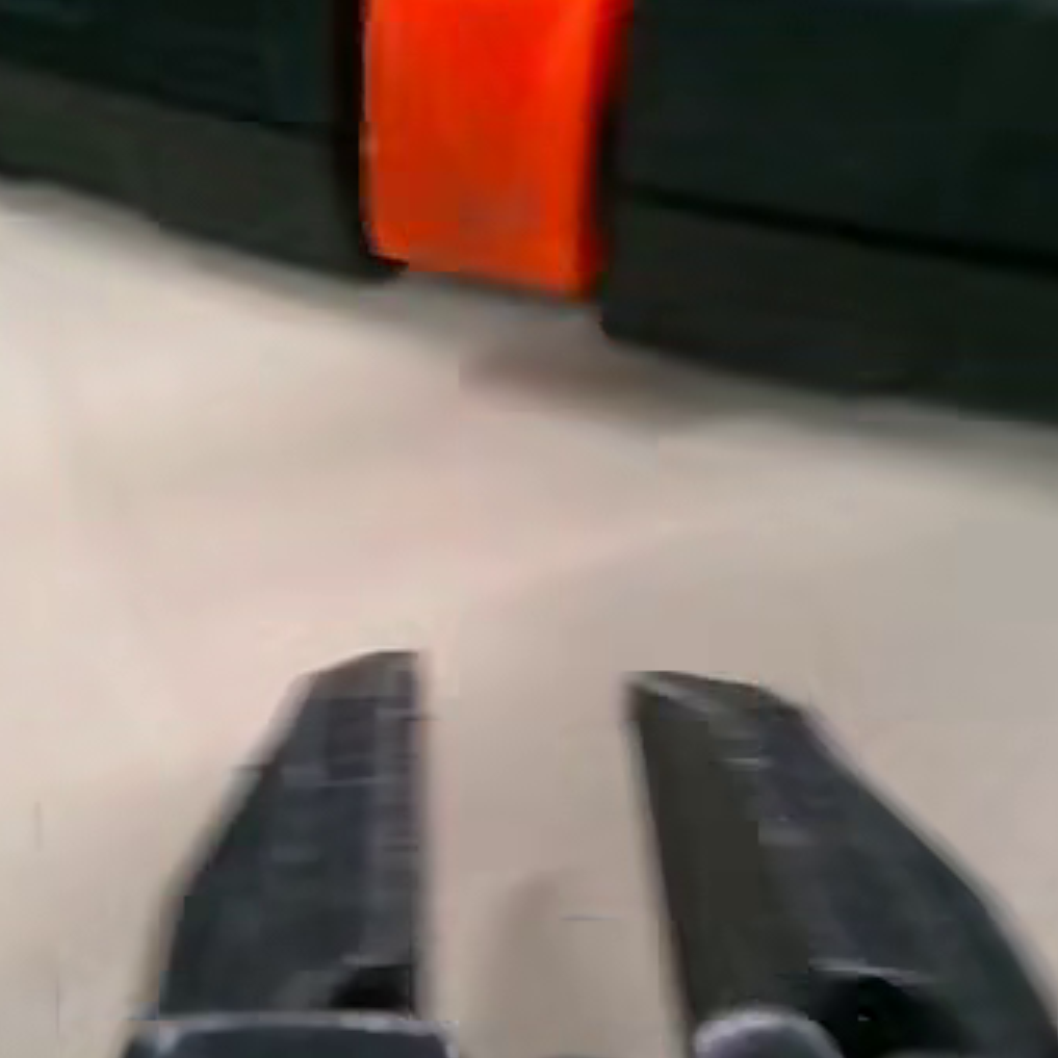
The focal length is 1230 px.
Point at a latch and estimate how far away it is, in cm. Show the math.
Pixel: (491, 113)
Edge pixels: (364, 111), (601, 130)
Apparent size = sqrt((601 - 364)^2 + (130 - 111)^2) = 238 px
Actual size: about 3.1 cm
Distance from the camera = focal length * actual size / apparent size = 1230 * 3.1 / 238 = 16.0 cm
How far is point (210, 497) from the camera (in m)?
0.172
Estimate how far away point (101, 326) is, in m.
0.193
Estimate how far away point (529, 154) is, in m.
0.150
